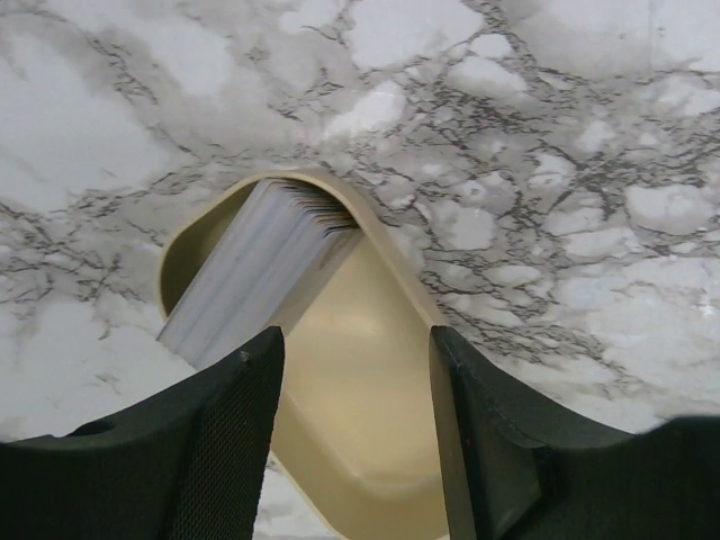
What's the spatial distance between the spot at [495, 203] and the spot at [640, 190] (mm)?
My estimate is 66 millimetres.
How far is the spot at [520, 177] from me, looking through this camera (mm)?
Its depth is about 224 millimetres.
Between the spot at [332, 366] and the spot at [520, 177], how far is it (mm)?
roughly 135 millimetres
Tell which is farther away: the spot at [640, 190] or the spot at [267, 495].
The spot at [267, 495].
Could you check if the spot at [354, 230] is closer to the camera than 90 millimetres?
no
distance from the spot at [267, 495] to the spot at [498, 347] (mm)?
About 164 millimetres, straight-line.
